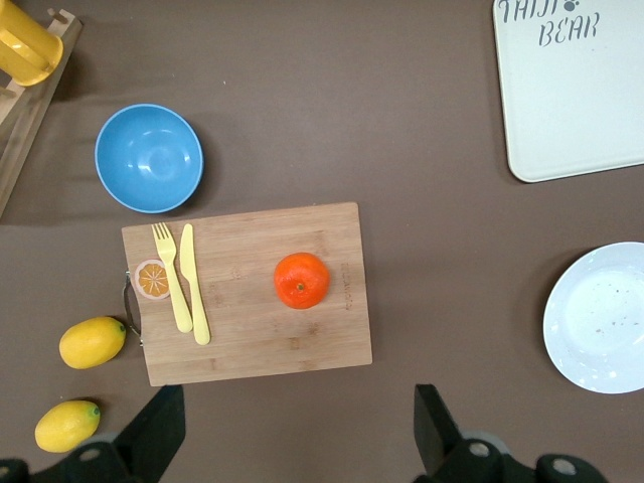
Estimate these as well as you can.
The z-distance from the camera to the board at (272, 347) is 562 millimeters.
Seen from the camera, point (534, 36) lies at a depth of 522 millimeters.
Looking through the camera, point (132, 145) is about 516 millimeters away.
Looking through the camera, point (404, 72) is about 526 millimeters away.
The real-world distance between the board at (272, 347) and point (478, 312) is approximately 306 millimeters.
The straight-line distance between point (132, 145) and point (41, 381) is 380 millimeters.
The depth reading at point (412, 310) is 570 millimeters.
